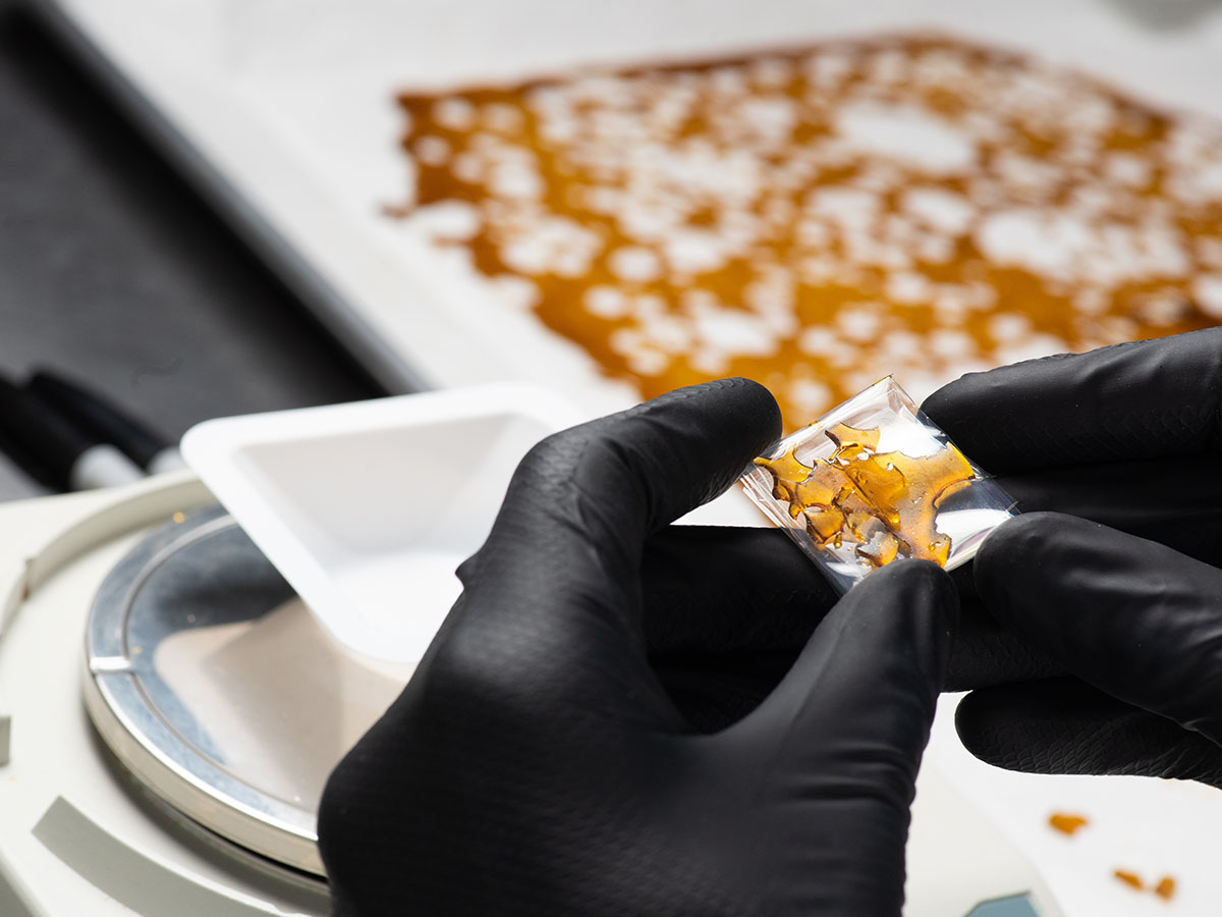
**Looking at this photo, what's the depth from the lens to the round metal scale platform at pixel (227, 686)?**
42.4 centimeters

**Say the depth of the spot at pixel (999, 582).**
39.6 centimeters

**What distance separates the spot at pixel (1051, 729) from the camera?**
42.4 centimeters

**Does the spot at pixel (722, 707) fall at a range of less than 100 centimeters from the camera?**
Yes

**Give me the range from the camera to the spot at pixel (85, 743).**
41.9 centimeters

